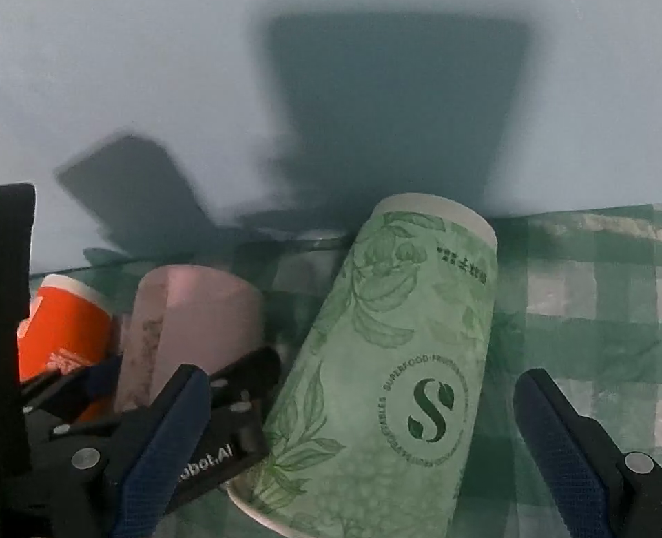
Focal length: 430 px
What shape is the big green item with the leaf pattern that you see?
A tapered cylinder
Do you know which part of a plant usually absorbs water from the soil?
The roots usually absorb water from the soil.
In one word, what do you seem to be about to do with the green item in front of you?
Grasping
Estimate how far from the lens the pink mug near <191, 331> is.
171 mm
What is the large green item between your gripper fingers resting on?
A green-and-white checkered cloth
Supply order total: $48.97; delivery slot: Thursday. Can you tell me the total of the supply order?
The supply order total is $48.97.
